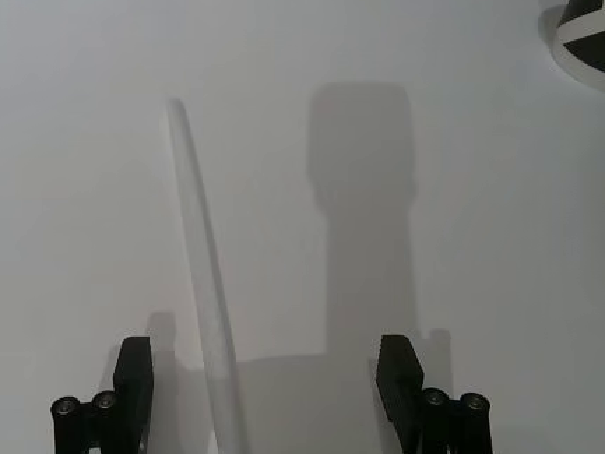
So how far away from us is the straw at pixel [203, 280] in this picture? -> 8.0 inches
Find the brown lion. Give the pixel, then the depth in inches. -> not visible
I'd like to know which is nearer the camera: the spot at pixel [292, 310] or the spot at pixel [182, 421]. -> the spot at pixel [182, 421]
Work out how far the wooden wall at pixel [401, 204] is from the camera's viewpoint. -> can't see any wooden wall
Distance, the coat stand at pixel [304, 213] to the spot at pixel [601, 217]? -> not in the image
